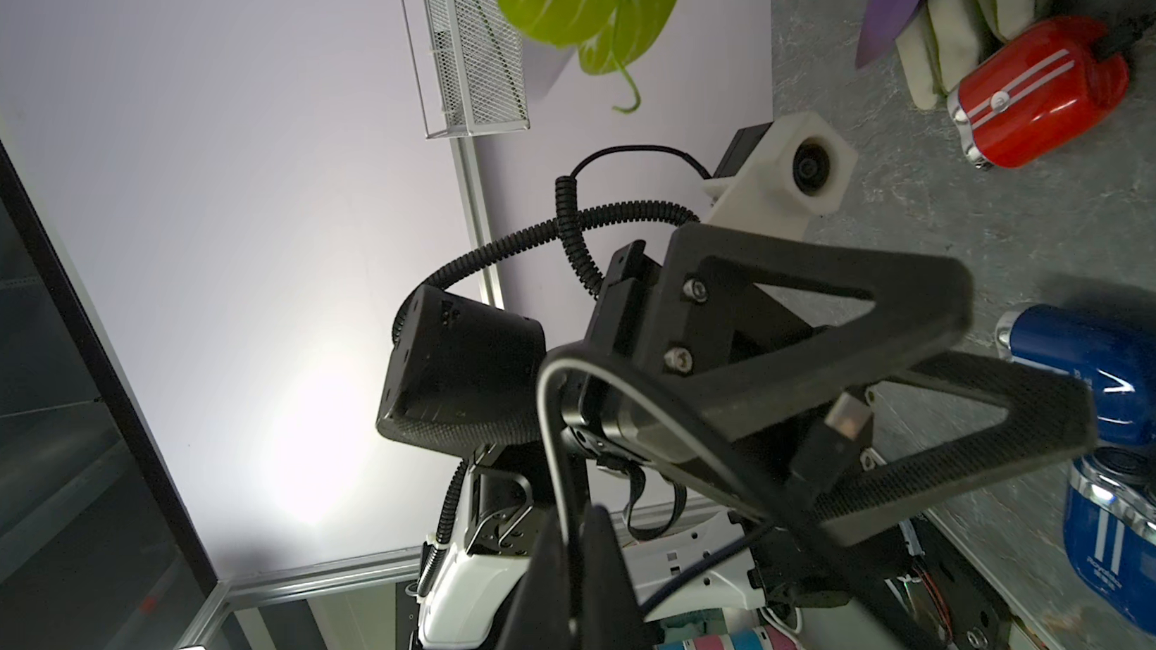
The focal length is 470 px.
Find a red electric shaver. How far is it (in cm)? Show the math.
Pixel: (1033, 90)
Opposite edges: (1009, 44), (1066, 142)
Apparent span = sqrt((1066 - 1009)**2 + (142 - 44)**2) = 113 px
Real span ~ 5.3 cm
Distance = focal length * real span / apparent span = 470 * 5.3 / 113 = 22.0 cm
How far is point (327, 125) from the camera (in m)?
0.598
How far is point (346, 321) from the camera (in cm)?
67.6
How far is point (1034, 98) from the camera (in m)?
0.230
